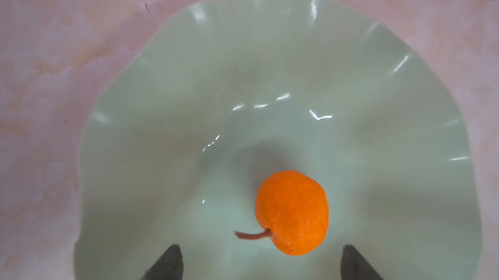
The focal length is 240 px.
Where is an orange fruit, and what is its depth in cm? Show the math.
Location: (291, 202)
Edges: (256, 198), (325, 235)
Apparent span = √((325 - 256)² + (235 - 198)²) = 78 px
Real span ≈ 4.7 cm
Depth = focal length · real span / apparent span = 240 · 4.7 / 78 = 14.5 cm
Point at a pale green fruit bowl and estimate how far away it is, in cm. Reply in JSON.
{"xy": [270, 83], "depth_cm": 18.0}
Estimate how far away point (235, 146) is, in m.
0.18
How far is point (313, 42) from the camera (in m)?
0.16
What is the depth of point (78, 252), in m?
0.11
